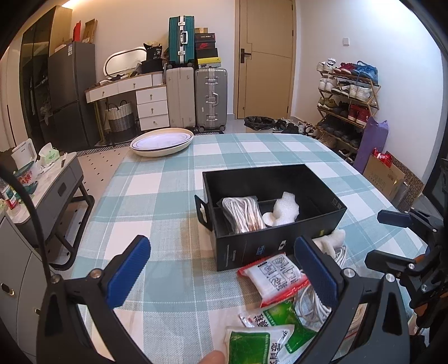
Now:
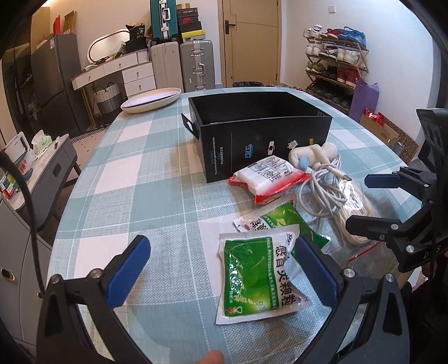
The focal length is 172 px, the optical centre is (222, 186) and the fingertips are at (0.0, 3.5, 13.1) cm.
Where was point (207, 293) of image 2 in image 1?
out of view
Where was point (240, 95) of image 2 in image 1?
[256, 170]
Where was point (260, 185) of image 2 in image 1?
[267, 293]
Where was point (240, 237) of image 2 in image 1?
[243, 330]
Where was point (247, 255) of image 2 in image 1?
[248, 346]
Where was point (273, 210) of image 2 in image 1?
[274, 306]
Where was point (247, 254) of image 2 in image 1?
[248, 346]
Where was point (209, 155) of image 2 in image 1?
[222, 255]
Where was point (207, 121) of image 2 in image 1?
[219, 198]
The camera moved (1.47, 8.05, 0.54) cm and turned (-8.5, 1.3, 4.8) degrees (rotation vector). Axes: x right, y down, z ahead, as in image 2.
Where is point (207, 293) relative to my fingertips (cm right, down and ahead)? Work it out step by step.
Same point in image 1: out of view, so can't triangulate
Depth ~ 11.6 cm
Right of the camera ~ -1.2 cm
Down from the camera ~ 8.4 cm
Offset = (right, down, depth) - fingertips = (-1.2, 8.4, 11.6) - (0.0, 3.5, 13.1) = (-1.2, 4.9, -1.5) cm
Would closing now pinch that exact spot? no
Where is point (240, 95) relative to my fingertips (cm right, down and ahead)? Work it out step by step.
Same point in image 1: (256, 170)
Lens distortion: too large to triangulate
Depth ~ 24.9 cm
Right of the camera ~ 2.8 cm
Down from the camera ~ -14.5 cm
Offset = (right, down, depth) - fingertips = (2.8, -14.5, 24.9) - (0.0, 3.5, 13.1) = (2.8, -18.0, 11.8) cm
Would closing now pinch that exact spot? no
